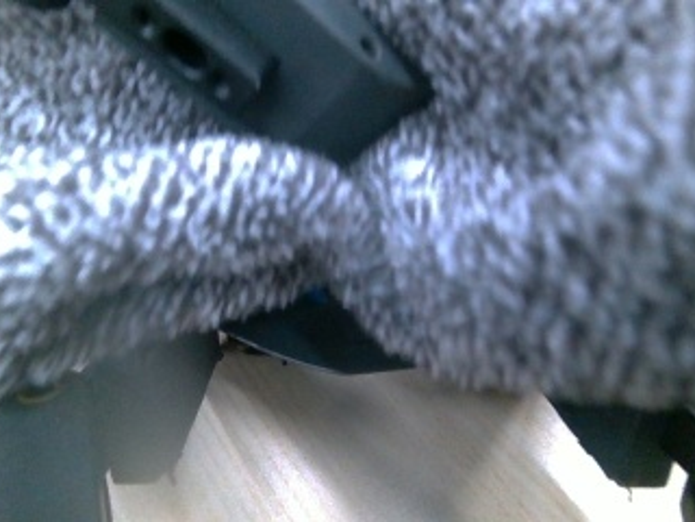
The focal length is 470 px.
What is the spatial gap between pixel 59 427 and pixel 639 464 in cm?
9.0

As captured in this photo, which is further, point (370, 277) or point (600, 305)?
point (370, 277)

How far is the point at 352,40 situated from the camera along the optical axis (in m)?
0.043

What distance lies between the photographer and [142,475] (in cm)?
7.9

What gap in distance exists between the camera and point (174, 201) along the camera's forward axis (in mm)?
39

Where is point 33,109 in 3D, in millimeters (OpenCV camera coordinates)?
(-39, -19, 56)

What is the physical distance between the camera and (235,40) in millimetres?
43

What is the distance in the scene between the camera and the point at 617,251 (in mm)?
36

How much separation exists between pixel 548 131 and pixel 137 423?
72mm

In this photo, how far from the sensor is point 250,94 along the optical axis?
0.044m

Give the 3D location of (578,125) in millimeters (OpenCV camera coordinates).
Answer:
(19, -11, 39)

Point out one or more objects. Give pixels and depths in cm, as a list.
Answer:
- cloth [192, 218]: 3.9 cm

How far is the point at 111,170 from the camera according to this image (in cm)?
3.8

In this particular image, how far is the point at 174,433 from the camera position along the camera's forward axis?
8.3cm

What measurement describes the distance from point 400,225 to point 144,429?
0.058 metres

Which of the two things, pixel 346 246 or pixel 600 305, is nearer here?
pixel 600 305

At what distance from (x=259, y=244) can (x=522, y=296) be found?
0.023m
